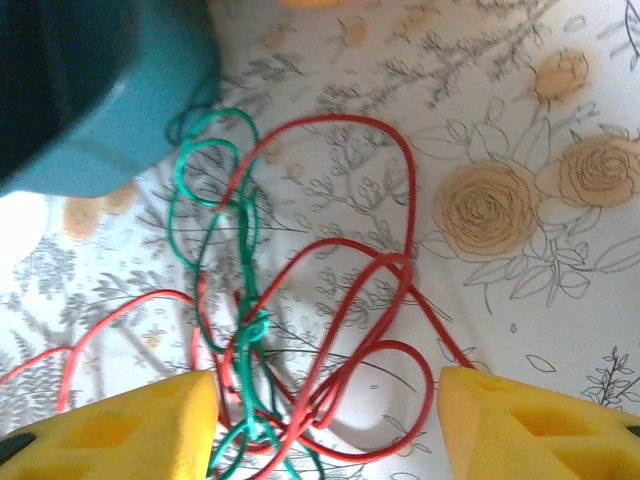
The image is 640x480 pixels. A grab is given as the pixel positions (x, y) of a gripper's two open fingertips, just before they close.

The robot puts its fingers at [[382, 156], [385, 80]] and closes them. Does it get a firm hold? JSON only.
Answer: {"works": false, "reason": "slips"}

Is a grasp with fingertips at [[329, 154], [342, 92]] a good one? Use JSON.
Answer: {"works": true}

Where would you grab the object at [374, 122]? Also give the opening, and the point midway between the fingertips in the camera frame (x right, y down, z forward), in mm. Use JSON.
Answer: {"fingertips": [[331, 150], [341, 95]], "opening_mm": 27, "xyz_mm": [6, -55, 184]}

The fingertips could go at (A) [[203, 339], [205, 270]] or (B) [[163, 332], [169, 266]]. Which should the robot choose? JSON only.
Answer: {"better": "B", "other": "misses"}

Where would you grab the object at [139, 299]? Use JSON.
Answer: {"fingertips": [[163, 272], [168, 322]]}

